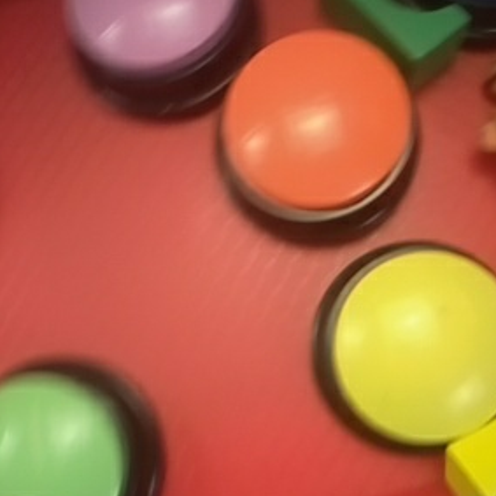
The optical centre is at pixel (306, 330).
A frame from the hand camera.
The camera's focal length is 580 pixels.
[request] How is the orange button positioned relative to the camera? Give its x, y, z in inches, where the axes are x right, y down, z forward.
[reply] (0.2, -3.3, 8.8)
